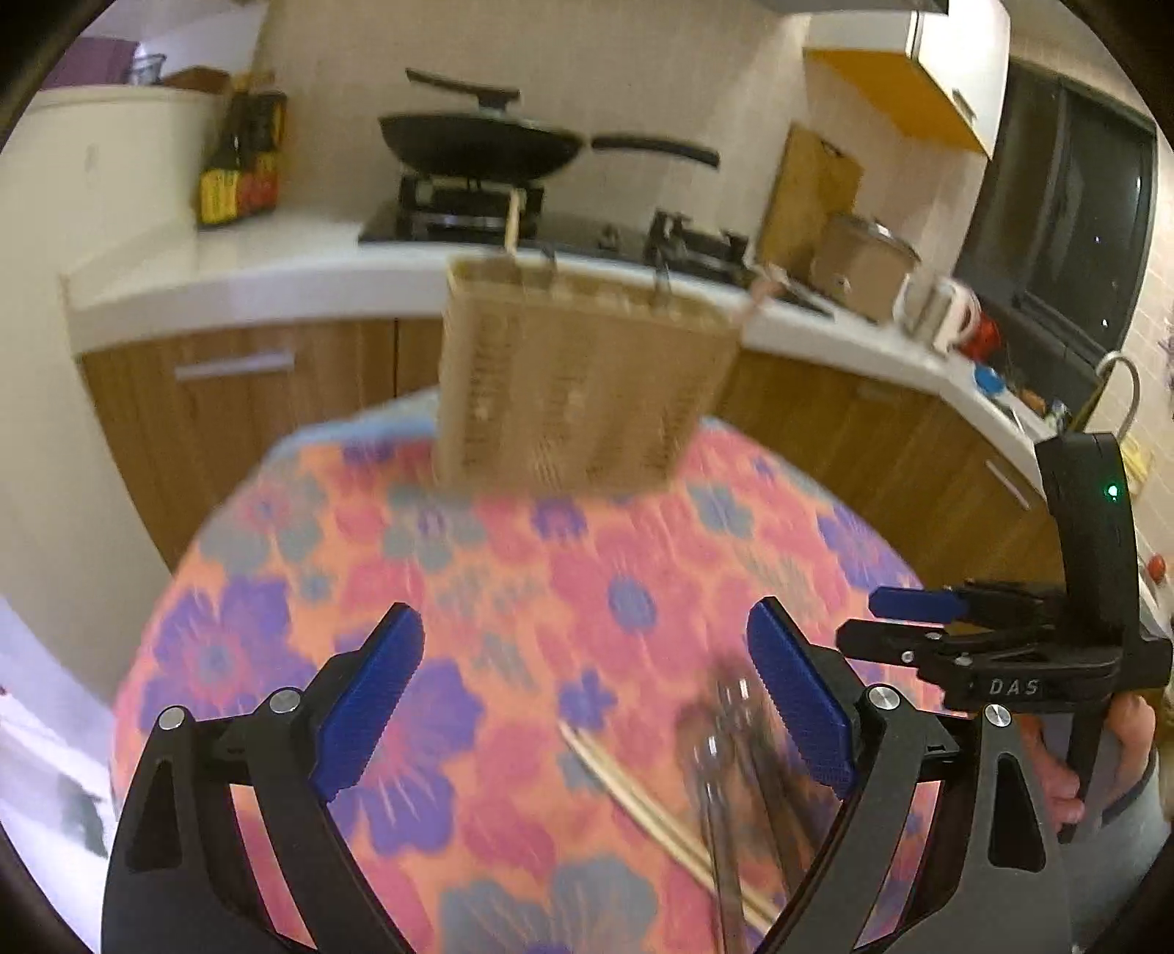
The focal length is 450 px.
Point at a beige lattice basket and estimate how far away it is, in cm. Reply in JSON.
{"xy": [577, 382], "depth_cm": 26.2}
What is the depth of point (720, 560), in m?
0.318
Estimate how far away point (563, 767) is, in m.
0.185
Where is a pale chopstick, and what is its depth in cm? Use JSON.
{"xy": [687, 849], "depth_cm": 16.1}
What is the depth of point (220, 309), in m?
0.291
